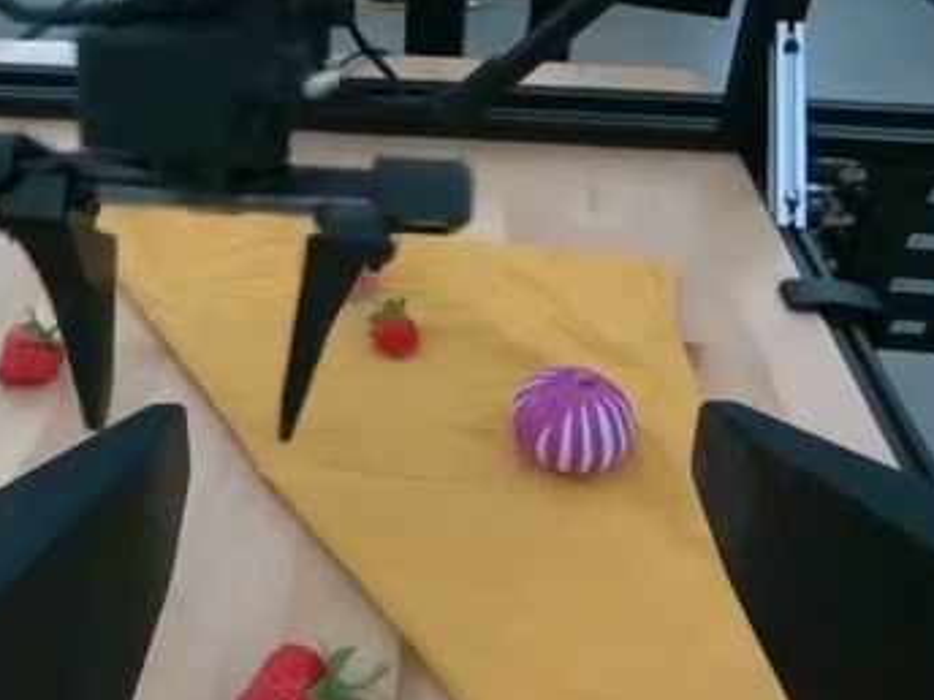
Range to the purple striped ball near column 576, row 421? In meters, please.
0.392 m
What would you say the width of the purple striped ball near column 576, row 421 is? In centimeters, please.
5.4 cm
